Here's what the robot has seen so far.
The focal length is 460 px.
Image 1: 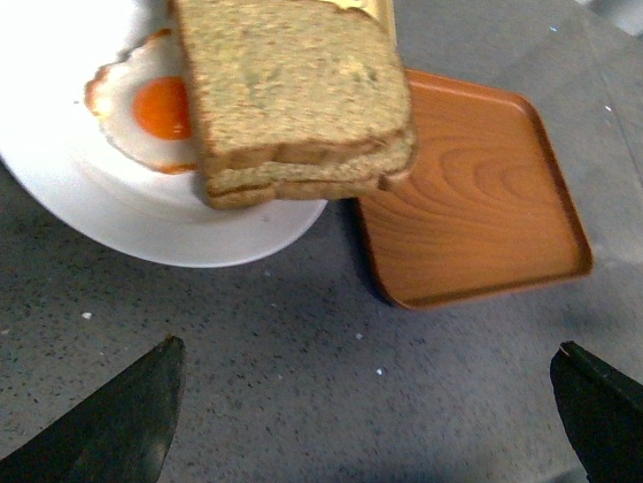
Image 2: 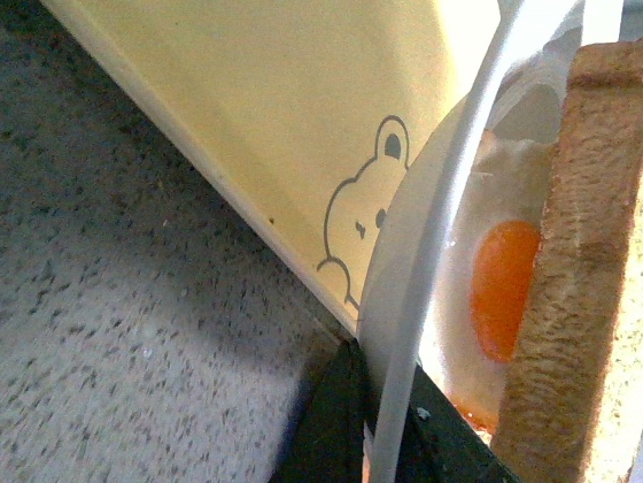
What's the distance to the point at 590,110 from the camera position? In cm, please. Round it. ~11 cm
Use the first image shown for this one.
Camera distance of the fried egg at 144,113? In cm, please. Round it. ~26 cm
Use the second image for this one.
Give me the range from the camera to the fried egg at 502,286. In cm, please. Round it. ~12 cm
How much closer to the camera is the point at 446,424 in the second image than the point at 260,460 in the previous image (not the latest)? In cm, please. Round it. 18 cm
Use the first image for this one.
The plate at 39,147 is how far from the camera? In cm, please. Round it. ~23 cm
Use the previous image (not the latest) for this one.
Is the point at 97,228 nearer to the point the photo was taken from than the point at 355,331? yes
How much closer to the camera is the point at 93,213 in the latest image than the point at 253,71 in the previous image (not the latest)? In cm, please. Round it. 15 cm
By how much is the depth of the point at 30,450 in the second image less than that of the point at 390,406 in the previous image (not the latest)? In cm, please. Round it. 20 cm
